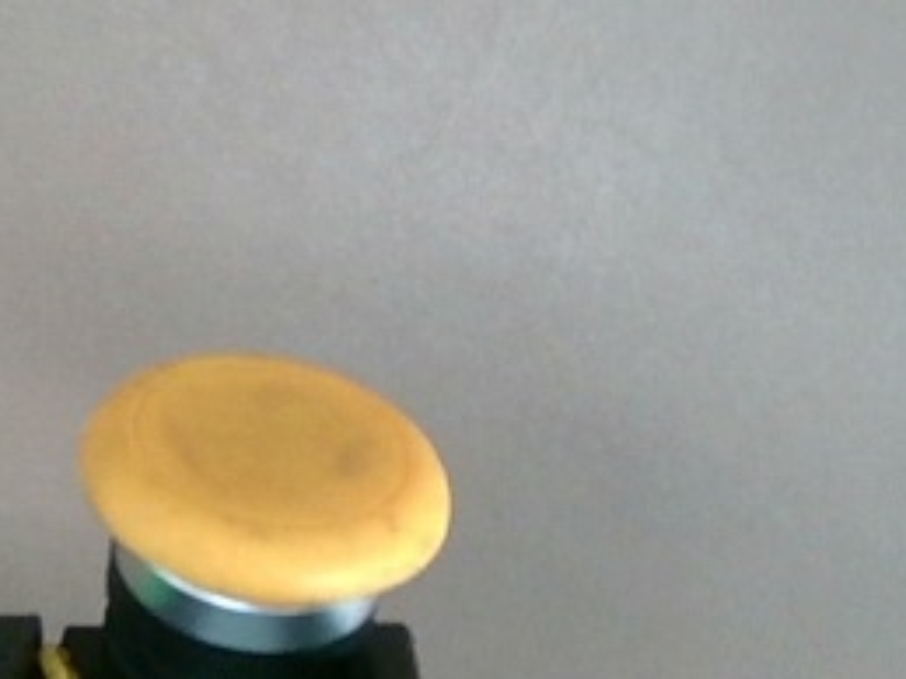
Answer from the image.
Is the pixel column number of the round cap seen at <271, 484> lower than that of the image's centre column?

yes

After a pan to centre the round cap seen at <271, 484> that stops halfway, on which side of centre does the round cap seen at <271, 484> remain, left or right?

left

